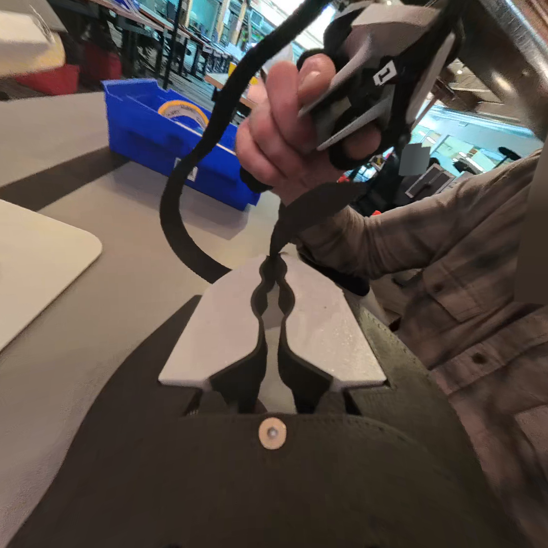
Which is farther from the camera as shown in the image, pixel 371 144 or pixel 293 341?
pixel 371 144

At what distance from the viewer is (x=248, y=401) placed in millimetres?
227

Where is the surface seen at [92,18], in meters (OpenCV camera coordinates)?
(-1.628, -2.286, 2.057)

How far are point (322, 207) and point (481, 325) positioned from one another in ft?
1.02

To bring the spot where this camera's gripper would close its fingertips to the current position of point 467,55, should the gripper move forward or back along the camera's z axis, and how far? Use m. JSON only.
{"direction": "forward", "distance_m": 3.277}

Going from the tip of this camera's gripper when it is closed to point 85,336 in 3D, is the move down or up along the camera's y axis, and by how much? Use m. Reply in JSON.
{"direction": "down", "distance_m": 0.065}

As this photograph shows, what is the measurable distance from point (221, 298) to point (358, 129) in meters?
0.14

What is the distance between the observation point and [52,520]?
41 millimetres

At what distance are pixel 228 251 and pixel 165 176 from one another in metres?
0.22

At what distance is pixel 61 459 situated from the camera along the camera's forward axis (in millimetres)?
149

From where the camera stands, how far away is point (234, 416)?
5.2cm

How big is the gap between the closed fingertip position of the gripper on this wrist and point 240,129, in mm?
119

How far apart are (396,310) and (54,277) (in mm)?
2433

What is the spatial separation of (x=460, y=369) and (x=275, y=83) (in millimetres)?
362

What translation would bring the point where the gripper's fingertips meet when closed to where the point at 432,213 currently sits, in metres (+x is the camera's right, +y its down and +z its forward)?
(0.245, -0.084, 0.214)

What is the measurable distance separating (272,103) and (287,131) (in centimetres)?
1.9

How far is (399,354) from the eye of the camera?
7.0 cm

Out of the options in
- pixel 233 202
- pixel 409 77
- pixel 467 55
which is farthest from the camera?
pixel 467 55

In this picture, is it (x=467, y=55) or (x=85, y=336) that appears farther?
(x=467, y=55)

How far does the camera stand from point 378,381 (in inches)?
2.48

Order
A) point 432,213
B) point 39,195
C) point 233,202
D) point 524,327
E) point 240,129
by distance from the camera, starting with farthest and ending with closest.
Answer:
point 233,202, point 432,213, point 39,195, point 524,327, point 240,129

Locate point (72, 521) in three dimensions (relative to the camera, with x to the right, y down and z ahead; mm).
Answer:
(-33, 41, 38)

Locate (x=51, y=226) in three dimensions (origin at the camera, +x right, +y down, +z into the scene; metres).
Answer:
(-0.247, -0.052, 0.255)

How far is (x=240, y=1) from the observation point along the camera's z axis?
4768 millimetres

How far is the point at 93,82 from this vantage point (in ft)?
8.07

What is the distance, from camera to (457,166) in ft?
11.37

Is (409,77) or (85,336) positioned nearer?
(409,77)
